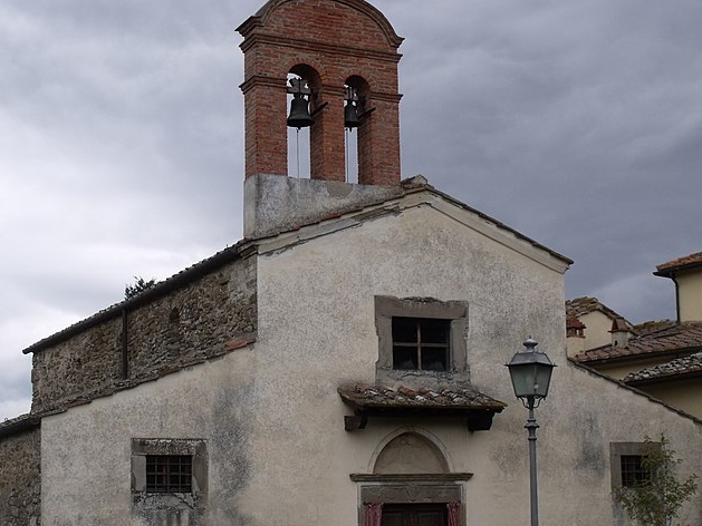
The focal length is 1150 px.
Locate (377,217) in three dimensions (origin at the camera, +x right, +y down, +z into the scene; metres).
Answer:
(0.42, -0.72, 18.26)

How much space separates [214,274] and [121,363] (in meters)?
4.42

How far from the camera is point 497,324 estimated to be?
18861 mm

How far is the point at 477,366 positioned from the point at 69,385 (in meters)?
10.7

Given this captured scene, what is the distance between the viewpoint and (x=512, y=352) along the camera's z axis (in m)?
18.8

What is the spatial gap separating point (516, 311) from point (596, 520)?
368cm

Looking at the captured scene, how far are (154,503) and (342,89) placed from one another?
25.4ft

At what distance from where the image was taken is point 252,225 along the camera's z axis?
18.6m

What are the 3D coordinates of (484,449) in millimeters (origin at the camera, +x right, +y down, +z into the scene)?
(2134, 2979, 18274)

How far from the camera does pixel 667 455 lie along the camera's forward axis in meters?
19.2

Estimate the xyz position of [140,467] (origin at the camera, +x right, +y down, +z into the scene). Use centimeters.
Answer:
(-292, 283, 1583)

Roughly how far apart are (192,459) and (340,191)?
539 cm

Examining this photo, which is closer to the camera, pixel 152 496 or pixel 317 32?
pixel 152 496

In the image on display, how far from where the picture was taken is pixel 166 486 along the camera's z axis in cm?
1606

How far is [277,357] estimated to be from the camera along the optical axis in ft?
56.3

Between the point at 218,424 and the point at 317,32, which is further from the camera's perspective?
the point at 317,32

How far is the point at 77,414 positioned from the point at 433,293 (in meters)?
6.03

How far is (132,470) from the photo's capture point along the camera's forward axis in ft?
51.7

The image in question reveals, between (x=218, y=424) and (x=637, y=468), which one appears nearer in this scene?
(x=218, y=424)

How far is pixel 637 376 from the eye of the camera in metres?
22.5

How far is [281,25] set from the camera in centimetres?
1926
